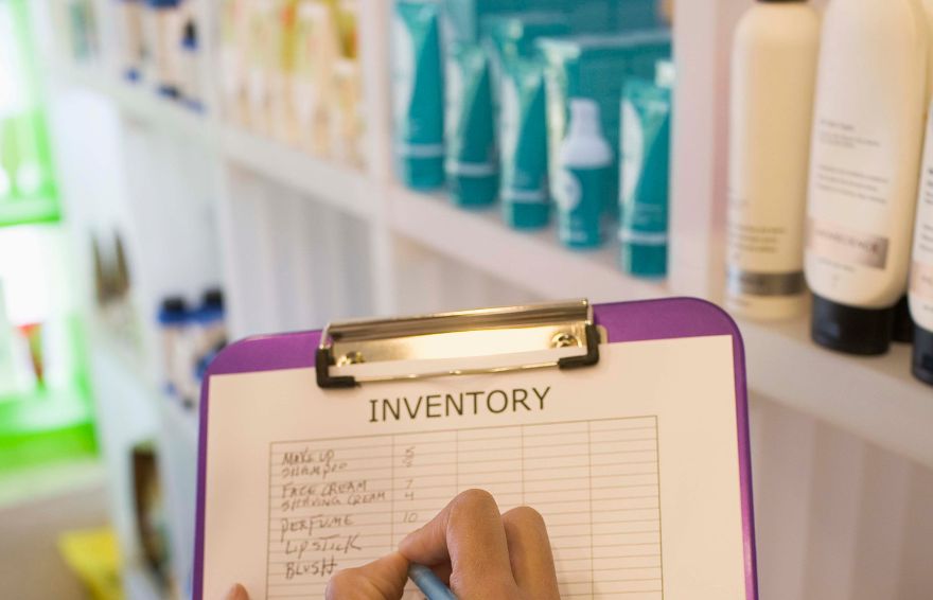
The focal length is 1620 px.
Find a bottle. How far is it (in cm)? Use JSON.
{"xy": [582, 177], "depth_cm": 126.4}
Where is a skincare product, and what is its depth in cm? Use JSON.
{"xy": [645, 178], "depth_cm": 120.6}
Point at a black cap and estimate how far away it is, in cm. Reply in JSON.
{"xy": [851, 328], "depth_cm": 103.3}
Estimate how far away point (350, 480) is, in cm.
103.3
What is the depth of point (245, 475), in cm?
104.8
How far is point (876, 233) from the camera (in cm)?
100.5
